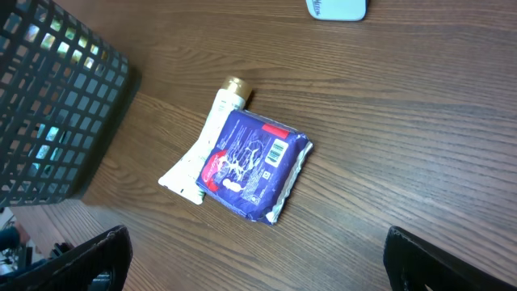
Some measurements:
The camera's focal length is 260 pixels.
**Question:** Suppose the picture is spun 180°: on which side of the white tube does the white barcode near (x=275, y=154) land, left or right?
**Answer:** left

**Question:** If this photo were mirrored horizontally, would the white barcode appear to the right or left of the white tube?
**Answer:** left

